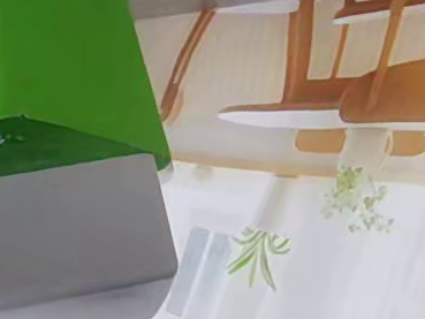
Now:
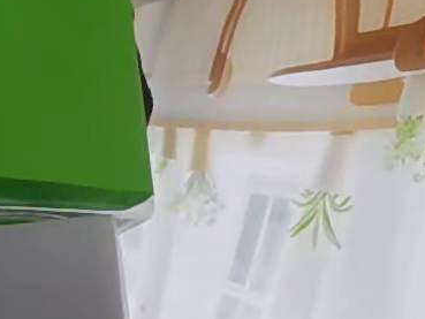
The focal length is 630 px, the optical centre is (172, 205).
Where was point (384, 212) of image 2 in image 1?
[319, 258]
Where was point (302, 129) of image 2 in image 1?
[247, 168]
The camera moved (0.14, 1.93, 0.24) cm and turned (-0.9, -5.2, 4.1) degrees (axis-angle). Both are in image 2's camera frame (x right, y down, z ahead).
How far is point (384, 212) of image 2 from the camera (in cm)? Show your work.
Match in image 1: (319, 258)
Lens distortion: small
Without the rotation = (319, 258) rotated by (0.9, 5.2, -4.1) degrees = (384, 236)
Disparity in y = 236 - 212 = 24 px
Pixels from centre = 236 - 205 = 31 px
Depth = (focal length × move down - pixels from centre × move ahead) / disparity = (630 × 1.93 - 31 × 0.24) / 24 = (1215.9 - 7.44) / 24 = 1208.46 / 24 = 50.4 cm
